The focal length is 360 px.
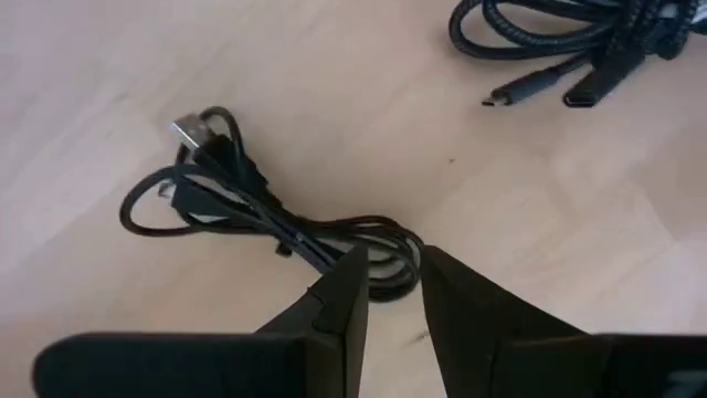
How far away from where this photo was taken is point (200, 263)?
0.521ft

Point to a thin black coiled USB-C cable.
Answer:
(238, 205)

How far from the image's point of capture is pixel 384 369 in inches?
7.05

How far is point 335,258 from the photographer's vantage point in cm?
15.2

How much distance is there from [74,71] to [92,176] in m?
0.042

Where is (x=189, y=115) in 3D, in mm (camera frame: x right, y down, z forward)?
(-70, -36, 148)

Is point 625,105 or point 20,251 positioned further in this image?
point 625,105

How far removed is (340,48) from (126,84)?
3.50 inches

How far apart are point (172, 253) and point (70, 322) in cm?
5.4

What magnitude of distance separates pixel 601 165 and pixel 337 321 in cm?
17.4

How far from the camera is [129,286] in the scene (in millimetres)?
156

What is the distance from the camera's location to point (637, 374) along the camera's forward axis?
3.6 cm

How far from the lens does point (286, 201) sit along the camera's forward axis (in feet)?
0.524

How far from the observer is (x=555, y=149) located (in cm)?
17.2

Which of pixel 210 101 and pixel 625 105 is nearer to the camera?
pixel 210 101

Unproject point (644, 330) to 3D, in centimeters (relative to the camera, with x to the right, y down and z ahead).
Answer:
(16.0, 7.1, 19.6)

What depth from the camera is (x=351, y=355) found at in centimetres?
7.2
